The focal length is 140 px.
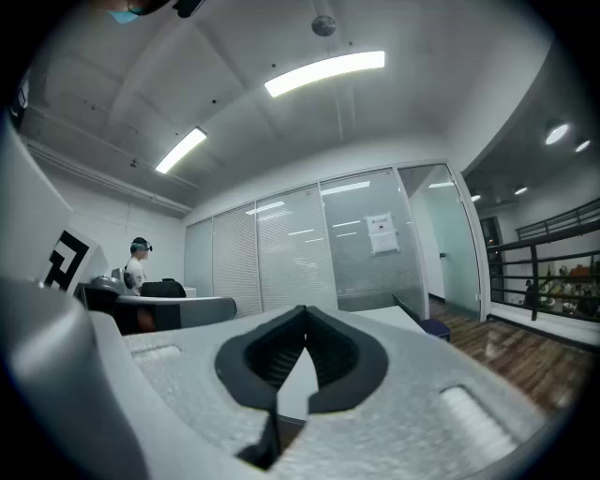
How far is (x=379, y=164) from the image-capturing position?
1.855 metres

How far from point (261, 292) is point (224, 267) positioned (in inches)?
34.60

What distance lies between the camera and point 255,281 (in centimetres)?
209.3

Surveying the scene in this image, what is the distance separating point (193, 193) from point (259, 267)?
2.920 meters

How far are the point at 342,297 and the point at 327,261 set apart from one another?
0.511 metres

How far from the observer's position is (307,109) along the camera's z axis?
6.474 feet

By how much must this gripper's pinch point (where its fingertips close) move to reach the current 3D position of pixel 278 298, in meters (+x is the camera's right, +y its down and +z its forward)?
(-0.336, 0.842, 1.822)

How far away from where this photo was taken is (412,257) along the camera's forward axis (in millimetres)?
1523

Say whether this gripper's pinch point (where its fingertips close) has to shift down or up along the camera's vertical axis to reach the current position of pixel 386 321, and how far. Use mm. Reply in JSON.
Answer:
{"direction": "down", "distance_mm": 536}

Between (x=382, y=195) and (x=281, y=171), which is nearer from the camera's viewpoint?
(x=382, y=195)

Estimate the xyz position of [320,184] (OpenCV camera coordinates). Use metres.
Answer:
(0.262, -0.788, 2.062)

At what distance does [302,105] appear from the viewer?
6.248ft

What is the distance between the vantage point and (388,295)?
1531mm

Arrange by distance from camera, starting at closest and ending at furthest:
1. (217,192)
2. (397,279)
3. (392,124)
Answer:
1. (397,279)
2. (392,124)
3. (217,192)

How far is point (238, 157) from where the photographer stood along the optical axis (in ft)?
9.035

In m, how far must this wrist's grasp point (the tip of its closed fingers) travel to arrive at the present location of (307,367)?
0.665

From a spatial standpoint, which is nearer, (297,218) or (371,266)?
(371,266)

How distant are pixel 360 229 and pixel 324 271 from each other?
2.375 ft

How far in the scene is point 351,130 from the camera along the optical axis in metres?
2.082

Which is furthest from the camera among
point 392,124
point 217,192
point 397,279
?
point 217,192

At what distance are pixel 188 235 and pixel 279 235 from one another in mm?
2504

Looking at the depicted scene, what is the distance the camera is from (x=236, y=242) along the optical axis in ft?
7.678

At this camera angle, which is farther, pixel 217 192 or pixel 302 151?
pixel 217 192

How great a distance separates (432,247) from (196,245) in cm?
434.3

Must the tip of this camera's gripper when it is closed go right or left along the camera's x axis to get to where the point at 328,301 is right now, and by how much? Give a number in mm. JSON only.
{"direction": "right", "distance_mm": 340}

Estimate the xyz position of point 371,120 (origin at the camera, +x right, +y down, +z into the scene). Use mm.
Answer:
(1242, -2093, 1991)

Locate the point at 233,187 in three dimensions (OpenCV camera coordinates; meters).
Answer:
(-1.399, -1.003, 2.637)
